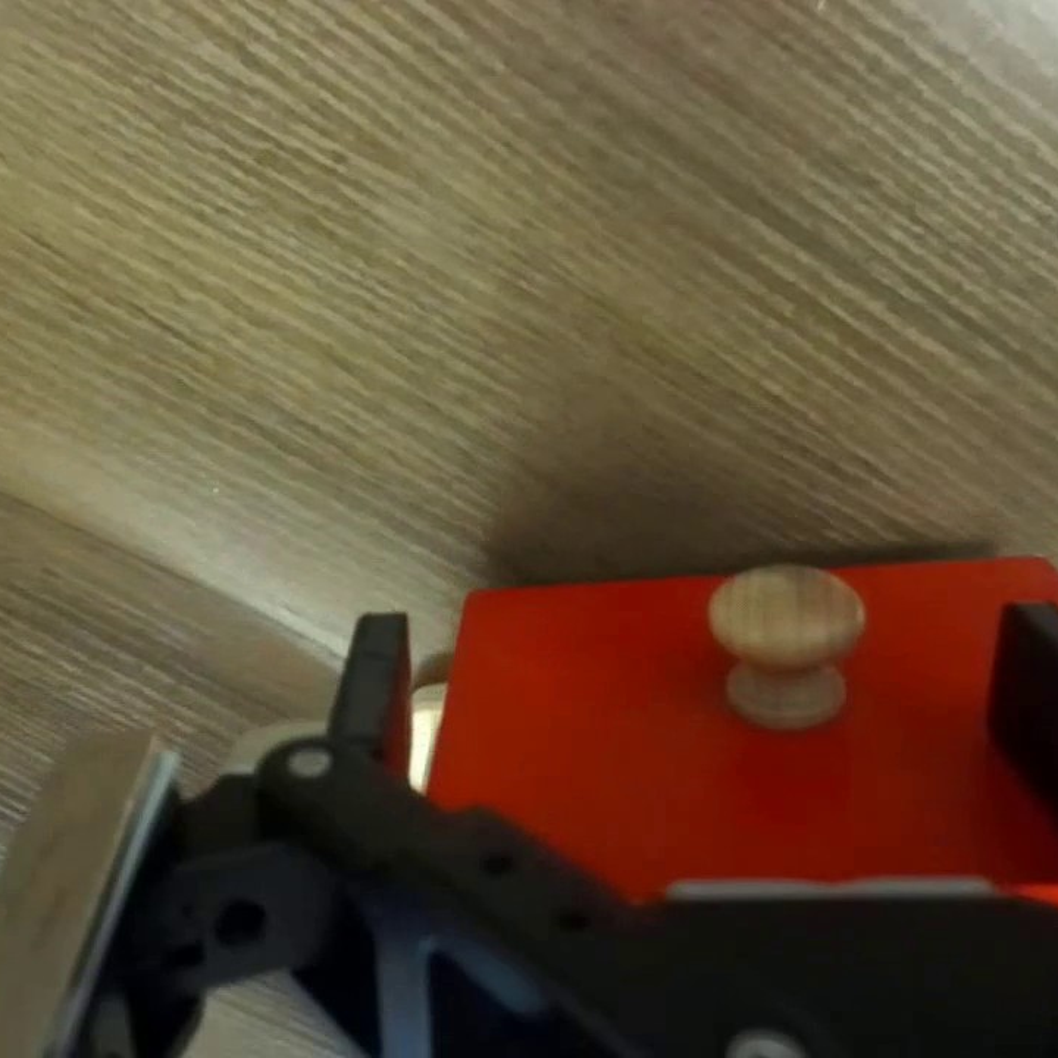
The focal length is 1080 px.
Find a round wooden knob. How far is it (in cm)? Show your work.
Location: (782, 612)
Edge pixels: (736, 659), (863, 627)
Apparent span = sqrt((863 - 736)**2 + (659 - 627)**2) = 131 px
Physical span ~ 2.1 cm
Depth = focal length * physical span / apparent span = 1080 * 2.1 / 131 = 17.3 cm
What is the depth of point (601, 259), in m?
0.20
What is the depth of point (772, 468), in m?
0.22
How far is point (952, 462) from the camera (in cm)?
21.6
